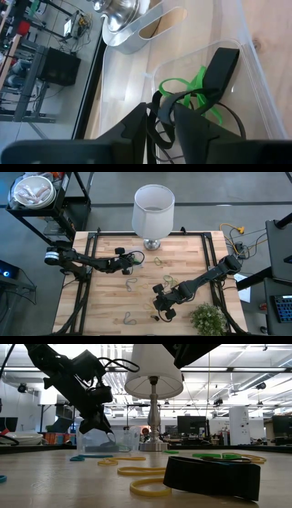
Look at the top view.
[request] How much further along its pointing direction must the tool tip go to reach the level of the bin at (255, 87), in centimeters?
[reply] Around 3.2cm to go.
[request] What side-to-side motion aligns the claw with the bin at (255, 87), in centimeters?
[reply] Looks like 9.2cm to the right.
